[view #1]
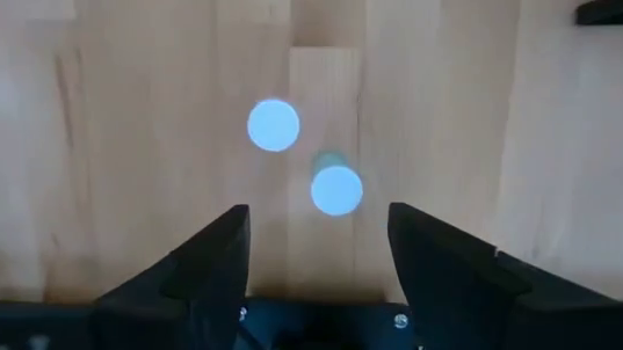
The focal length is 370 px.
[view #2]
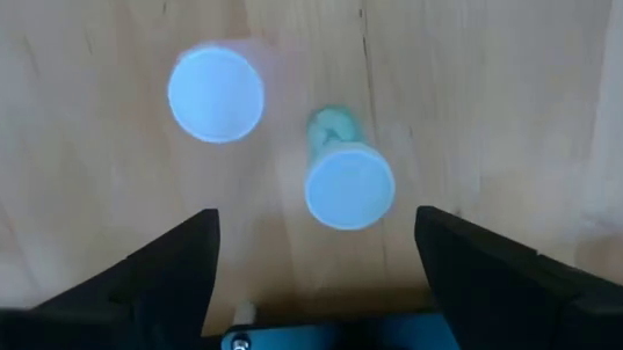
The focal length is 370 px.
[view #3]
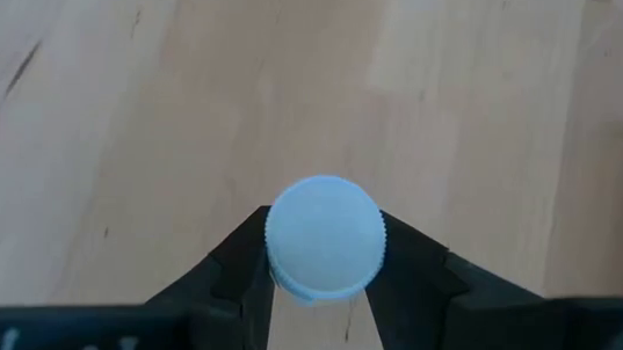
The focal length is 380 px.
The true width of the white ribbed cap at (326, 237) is 2.6 cm.
